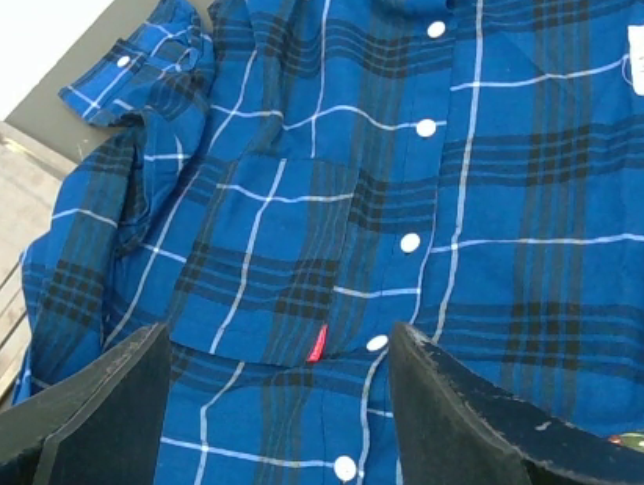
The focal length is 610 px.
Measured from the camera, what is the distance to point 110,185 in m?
0.449

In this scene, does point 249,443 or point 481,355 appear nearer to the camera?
point 481,355

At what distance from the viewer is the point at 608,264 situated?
322 mm

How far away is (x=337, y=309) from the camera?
38.1 cm

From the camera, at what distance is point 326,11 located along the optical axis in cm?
47.3

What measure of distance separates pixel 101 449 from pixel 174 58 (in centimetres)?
49.1

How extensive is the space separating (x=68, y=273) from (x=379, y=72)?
26.2 cm

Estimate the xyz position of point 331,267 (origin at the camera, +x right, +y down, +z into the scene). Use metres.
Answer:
(0.005, 0.016, 0.391)

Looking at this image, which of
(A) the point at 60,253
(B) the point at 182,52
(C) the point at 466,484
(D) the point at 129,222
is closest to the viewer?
(C) the point at 466,484

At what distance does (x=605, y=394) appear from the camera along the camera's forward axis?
0.280 meters

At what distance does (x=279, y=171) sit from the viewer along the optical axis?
44.4 centimetres

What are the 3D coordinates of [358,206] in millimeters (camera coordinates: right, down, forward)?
(23, -23, 403)

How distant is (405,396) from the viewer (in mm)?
129

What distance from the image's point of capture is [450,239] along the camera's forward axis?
1.233 feet

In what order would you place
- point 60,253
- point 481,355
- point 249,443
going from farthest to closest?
point 60,253, point 249,443, point 481,355

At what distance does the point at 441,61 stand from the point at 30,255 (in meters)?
0.327

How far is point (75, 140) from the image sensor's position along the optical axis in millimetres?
548

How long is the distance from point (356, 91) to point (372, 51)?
0.153ft

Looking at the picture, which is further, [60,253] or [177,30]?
[177,30]

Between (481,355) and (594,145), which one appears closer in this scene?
(481,355)

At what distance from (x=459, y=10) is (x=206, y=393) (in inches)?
12.80

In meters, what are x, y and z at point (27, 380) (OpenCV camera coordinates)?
(-0.176, 0.082, 0.348)

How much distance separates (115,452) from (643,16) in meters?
0.416
